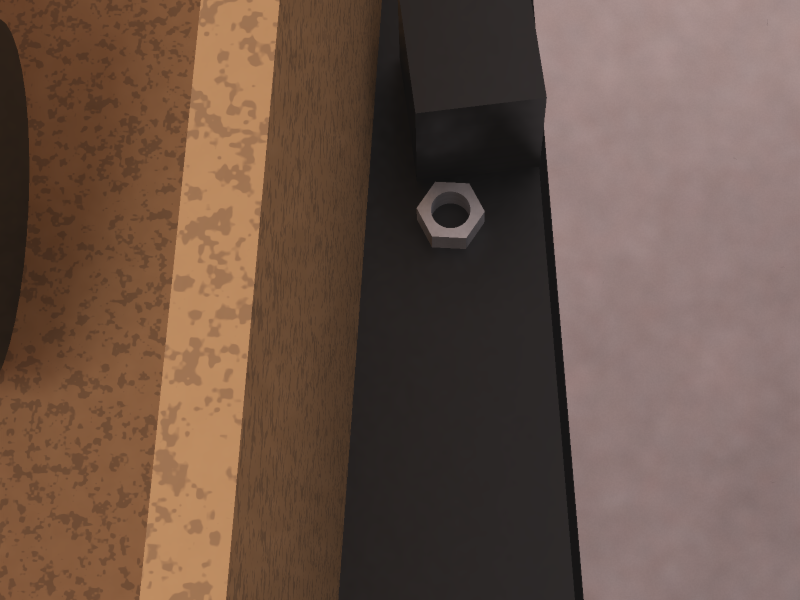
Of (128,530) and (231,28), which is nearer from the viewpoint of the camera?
(231,28)

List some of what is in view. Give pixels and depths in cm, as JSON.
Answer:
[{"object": "nut", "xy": [452, 196], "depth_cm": 50.4}]

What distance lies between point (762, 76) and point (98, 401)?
781 millimetres

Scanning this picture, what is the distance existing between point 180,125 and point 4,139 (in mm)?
50

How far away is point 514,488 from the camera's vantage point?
485mm

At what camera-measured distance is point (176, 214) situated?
1.655ft

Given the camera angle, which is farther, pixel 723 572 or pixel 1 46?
pixel 723 572

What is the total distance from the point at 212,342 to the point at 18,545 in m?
0.227

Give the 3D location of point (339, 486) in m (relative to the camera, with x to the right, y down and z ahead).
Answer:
(-0.012, 0.037, 0.460)

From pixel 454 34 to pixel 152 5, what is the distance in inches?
3.13

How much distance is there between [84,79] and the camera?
0.516 metres

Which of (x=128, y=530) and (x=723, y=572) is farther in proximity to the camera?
(x=723, y=572)

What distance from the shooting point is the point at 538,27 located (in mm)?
1227

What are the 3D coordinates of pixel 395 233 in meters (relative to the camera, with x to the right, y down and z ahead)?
(-0.001, -0.015, 0.505)

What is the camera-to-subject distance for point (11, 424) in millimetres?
489

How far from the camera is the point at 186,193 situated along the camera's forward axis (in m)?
0.271

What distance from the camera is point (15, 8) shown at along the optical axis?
52.2 centimetres

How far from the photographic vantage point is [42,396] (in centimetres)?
49.1
